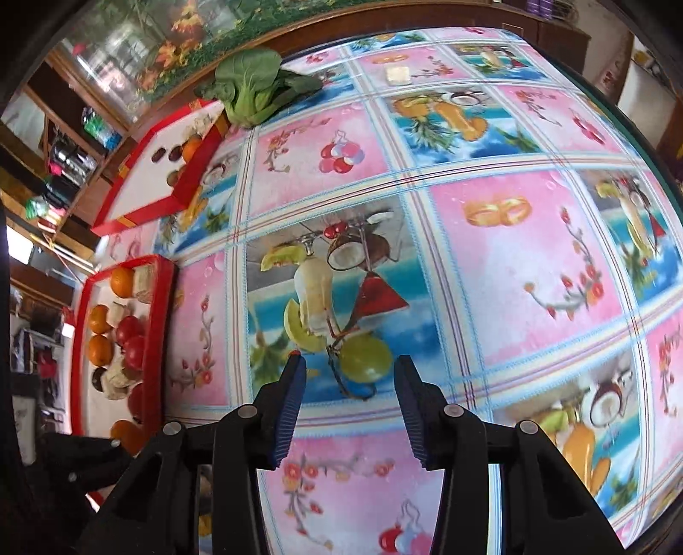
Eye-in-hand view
What depth would a depth sensor at the camera report for the green grape seen at (366, 357)?
5.3 in

From where this photo was taken, how far away is the bok choy seen at (256, 86)?
8.6 in

If I'm looking through this camera, how far away is the patterned tablecloth seen at (512, 265)?
5.6 in

